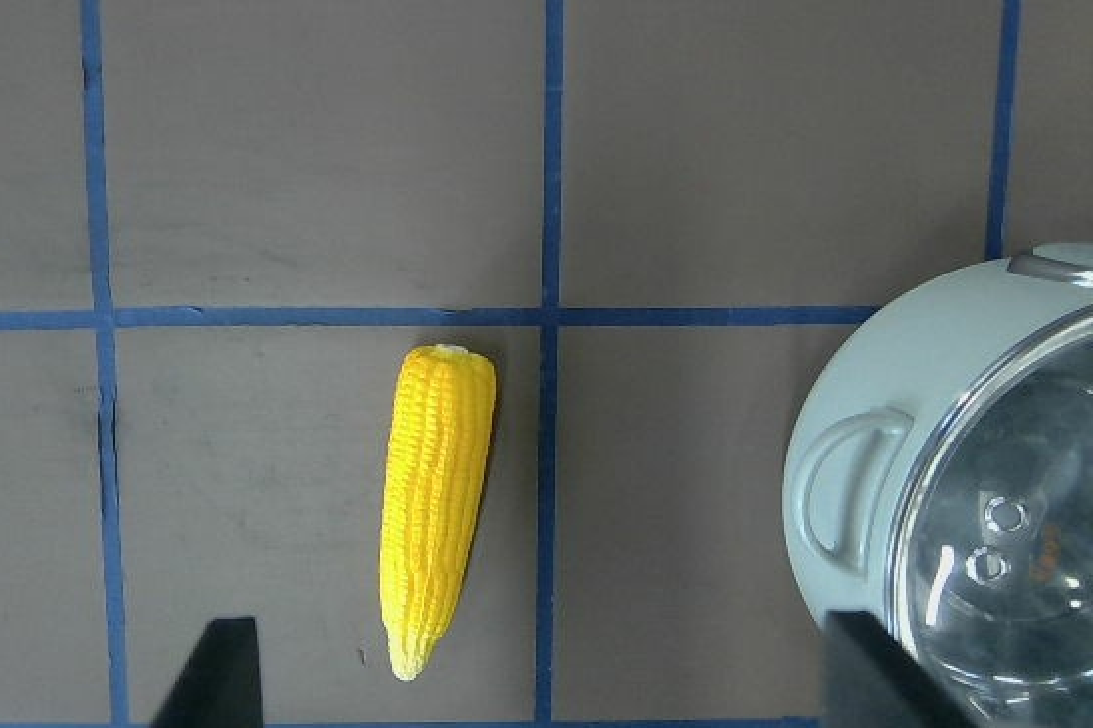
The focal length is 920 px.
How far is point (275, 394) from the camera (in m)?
0.51
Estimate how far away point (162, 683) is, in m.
0.52
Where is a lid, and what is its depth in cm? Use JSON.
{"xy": [994, 540], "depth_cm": 44.6}
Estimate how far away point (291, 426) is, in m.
0.51
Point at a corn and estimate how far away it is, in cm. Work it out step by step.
Pixel: (444, 396)
Opposite edges: (408, 678), (451, 347)
Size in pixels = √((451 - 408)² + (678 - 347)²) = 334 px
True size ≈ 17.4 cm
Distance from the camera = focal length · true size / size in pixels = 920 · 17.4 / 334 = 47.9 cm
